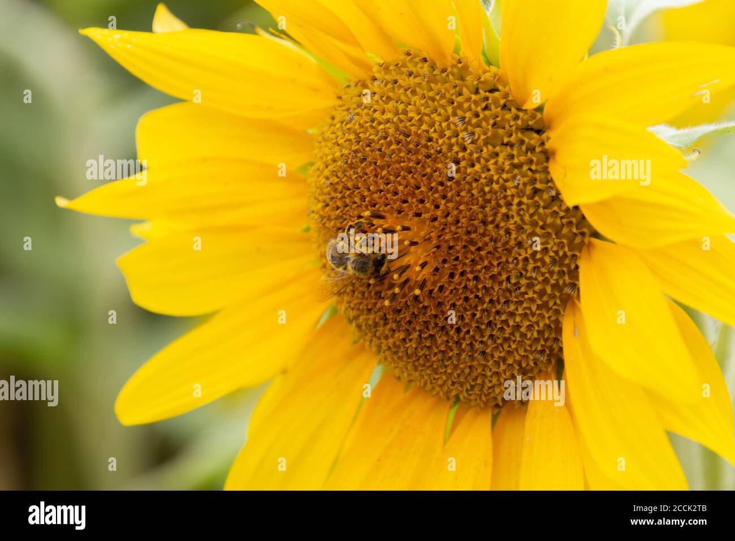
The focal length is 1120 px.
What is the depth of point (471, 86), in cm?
21.9
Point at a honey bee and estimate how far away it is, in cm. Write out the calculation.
Position in the image: (347, 264)
Edges: (322, 275), (387, 258)
Size in pixels = sqrt((387 - 322)^2 + (275 - 258)^2) = 67 px
True size ≈ 1.4 cm
Depth = focal length * true size / size in pixels = 1120 * 1.4 / 67 = 23.4 cm
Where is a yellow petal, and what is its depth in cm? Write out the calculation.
Position in the image: (221, 70)
Edges: (82, 32), (333, 94)
Size in pixels = sqrt((333 - 82)^2 + (94 - 32)^2) = 259 px
True size ≈ 5.4 cm
Depth = focal length * true size / size in pixels = 1120 * 5.4 / 259 = 23.4 cm
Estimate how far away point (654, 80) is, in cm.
18.9
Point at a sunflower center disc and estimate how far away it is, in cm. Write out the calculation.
Position in the image: (448, 227)
Edges: (398, 60), (501, 404)
Size in pixels = sqrt((501 - 398)^2 + (404 - 60)^2) = 359 px
True size ≈ 7.1 cm
Depth = focal length * true size / size in pixels = 1120 * 7.1 / 359 = 22.2 cm
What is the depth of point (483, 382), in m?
0.231
